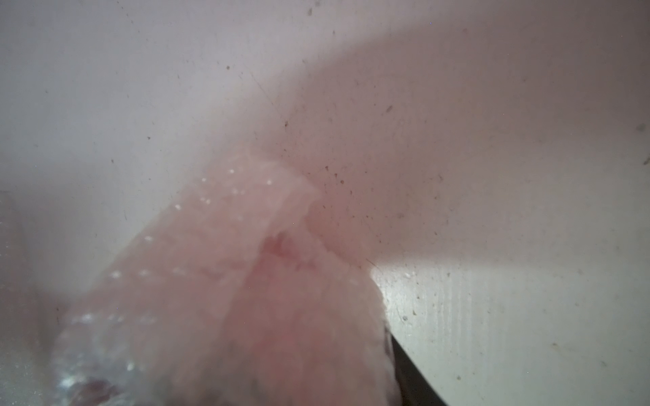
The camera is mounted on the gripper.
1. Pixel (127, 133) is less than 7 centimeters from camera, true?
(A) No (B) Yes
(A) No
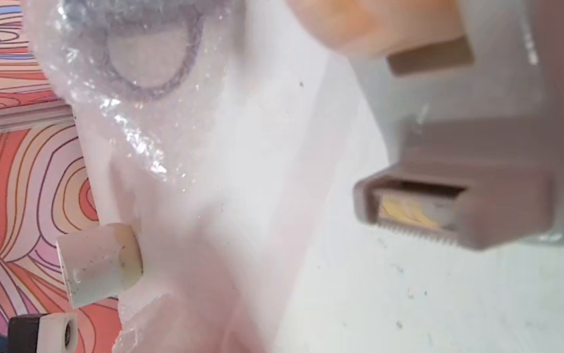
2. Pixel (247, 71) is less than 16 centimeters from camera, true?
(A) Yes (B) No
(B) No
